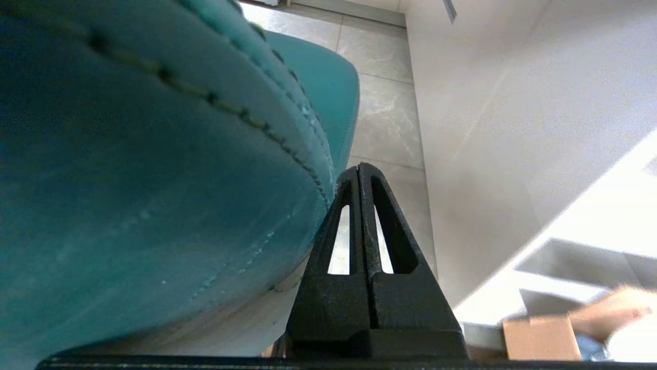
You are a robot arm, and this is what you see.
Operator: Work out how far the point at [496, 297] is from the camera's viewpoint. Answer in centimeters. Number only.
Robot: 69.8
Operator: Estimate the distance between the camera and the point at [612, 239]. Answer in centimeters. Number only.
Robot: 45.1
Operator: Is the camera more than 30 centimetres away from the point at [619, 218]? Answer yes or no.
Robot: Yes
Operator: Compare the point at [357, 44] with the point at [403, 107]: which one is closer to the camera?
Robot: point at [403, 107]
